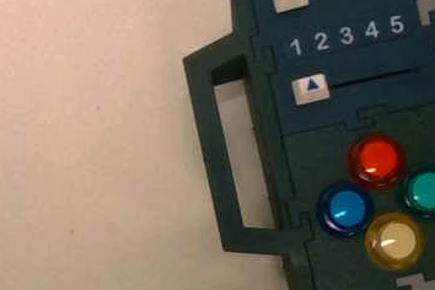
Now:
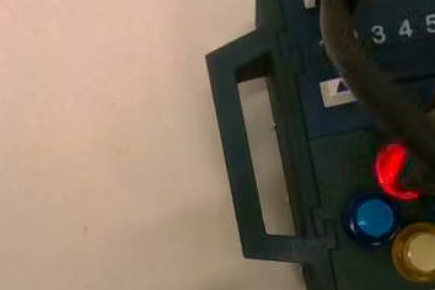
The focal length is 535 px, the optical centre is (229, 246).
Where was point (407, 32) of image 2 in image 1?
[373, 33]
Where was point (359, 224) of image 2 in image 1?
[333, 215]
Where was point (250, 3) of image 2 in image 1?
[223, 9]
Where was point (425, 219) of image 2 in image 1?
[396, 209]
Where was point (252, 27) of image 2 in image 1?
[226, 31]
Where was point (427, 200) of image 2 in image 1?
[397, 191]
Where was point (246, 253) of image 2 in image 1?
[226, 247]
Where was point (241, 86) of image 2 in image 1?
[218, 89]
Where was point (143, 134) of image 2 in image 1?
[126, 138]
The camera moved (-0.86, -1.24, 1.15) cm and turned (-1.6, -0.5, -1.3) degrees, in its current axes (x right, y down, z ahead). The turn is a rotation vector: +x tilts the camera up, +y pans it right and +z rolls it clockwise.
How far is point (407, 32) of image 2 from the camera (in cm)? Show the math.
Same point in image 1: (373, 33)
Lens distortion: small
Without the rotation = (373, 33) rotated by (1.6, 0.5, 1.3) degrees = (385, 18)
Shift in x = 385 - 407 = -22 px
Pixels from centre = 385 - 229 = 156 px
Depth = (focal length * move right - pixels from centre * move ahead) / shift = (535 * (-0.86) - 156 * 1.15) / (-22) = (-460.1 - 179.4) / (-22) = -639.5 / (-22) = 29.1 cm
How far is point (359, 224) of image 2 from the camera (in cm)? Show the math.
Same point in image 1: (333, 215)
Lens distortion: small
Without the rotation = (333, 215) rotated by (1.6, 0.5, 1.3) degrees = (339, 202)
Shift in y = 202 - 224 = -22 px
Pixels from centre = 202 - 246 = -44 px
Depth = (focal length * move down - pixels from centre * move ahead) / shift = (535 * (-1.24) - (-44) * 1.15) / (-22) = (-663.4 - (-50.6)) / (-22) = -612.8 / (-22) = 27.9 cm
